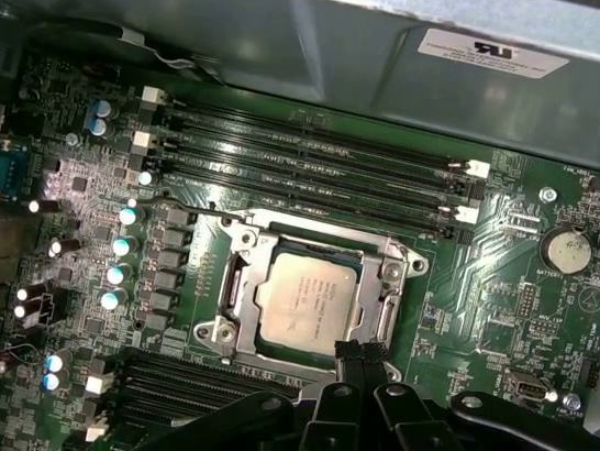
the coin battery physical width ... 2.3 centimetres.
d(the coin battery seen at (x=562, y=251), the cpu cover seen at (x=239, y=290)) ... 15.1 centimetres.
